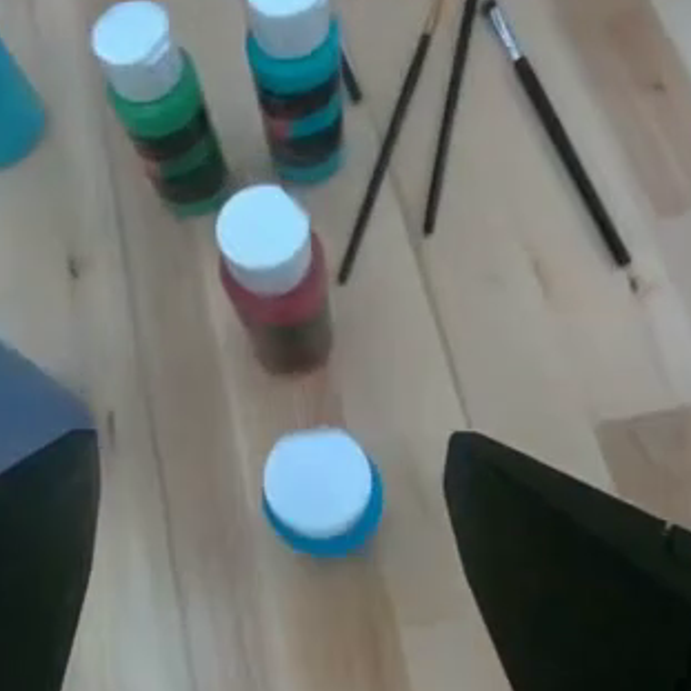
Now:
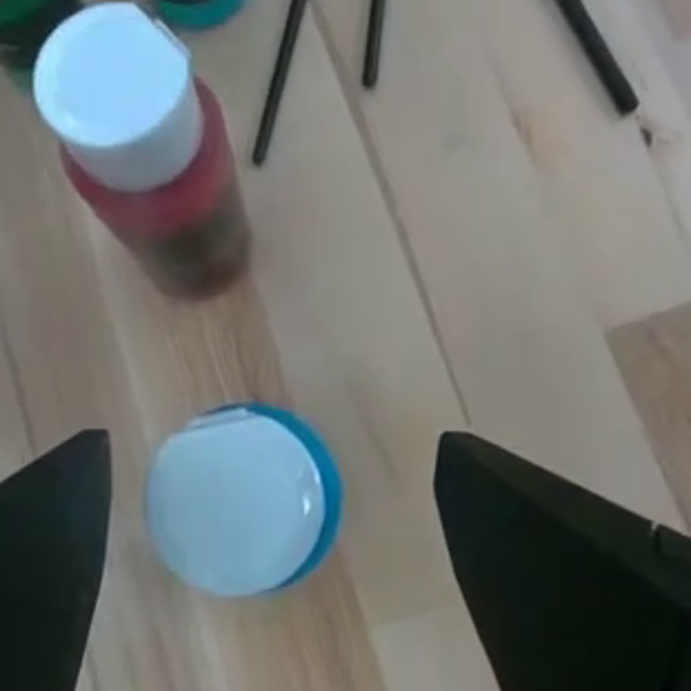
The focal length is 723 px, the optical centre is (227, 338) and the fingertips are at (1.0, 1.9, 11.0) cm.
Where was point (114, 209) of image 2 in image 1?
[248, 307]
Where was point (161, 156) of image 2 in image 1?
[284, 276]
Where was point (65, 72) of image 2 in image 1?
[235, 222]
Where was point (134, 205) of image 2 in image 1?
[262, 306]
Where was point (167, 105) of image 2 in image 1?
[298, 248]
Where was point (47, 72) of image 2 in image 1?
[223, 221]
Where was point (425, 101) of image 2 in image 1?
[468, 246]
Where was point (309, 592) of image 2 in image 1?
[356, 581]
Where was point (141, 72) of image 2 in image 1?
[280, 225]
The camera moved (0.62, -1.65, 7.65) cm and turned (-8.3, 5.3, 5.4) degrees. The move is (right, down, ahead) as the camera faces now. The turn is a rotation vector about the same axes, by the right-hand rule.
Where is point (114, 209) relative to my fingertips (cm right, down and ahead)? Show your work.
Match in image 1: (248, 307)
Lens distortion: small
Without the rotation = (248, 307) rotated by (8.3, -5.3, -5.4) degrees = (173, 202)
Disparity in x = 173 − 114 = 59 px
Pixels from centre = 173 − 227 = -54 px
Depth = (focal length × move right − pixels from centre × move ahead) / disparity = (723 × 0.62 − (-54) × 7.65) / 59 = (448.26 − (-413.1)) / 59 = 861.36 / 59 = 14.6 cm
Right of the camera = (x − centre x) × depth / focal length = (114 − 227) × 14.6 / 723 = -2.3 cm
Down from the camera = (y − centre y) × depth / focal length = (209 − 338) × 14.6 / 723 = -2.6 cm
Offset = (right, down, depth) − fingertips = (-2.3, -2.6, 14.6) − (1.0, 1.9, 11.0) = (-3.3, -4.5, 3.6) cm
If I closed now, would that point be between the fingertips? no
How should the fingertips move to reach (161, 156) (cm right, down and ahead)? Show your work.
Match in image 1: (284, 276)
Lens distortion: small
Without the rotation = (284, 276) rotated by (8.3, -5.3, -5.4) degrees = (206, 167)
Disparity in x = 206 − 161 = 45 px
Pixels from centre = 206 − 227 = -21 px
Depth = (focal length × move right − pixels from centre × move ahead) / disparity = (723 × 0.62 − (-21) × 7.65) / 45 = (448.26 − (-160.65)) / 45 = 608.91 / 45 = 13.5 cm
Right of the camera = (x − centre x) × depth / focal length = (161 − 227) × 13.5 / 723 = -1.2 cm
Down from the camera = (y − centre y) × depth / focal length = (156 − 338) × 13.5 / 723 = -3.4 cm
Offset = (right, down, depth) − fingertips = (-1.2, -3.4, 13.5) − (1.0, 1.9, 11.0) = (-2.2, -5.3, 2.5) cm
If I closed now, would that point be between the fingertips? no
